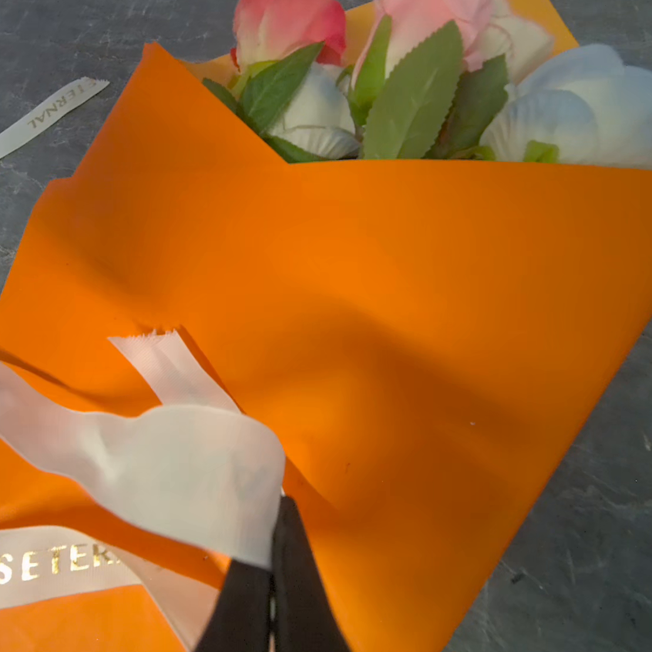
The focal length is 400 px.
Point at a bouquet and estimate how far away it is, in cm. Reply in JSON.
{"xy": [399, 306], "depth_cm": 15.7}
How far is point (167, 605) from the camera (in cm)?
13.9
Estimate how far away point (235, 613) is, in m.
0.061
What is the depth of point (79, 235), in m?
0.214
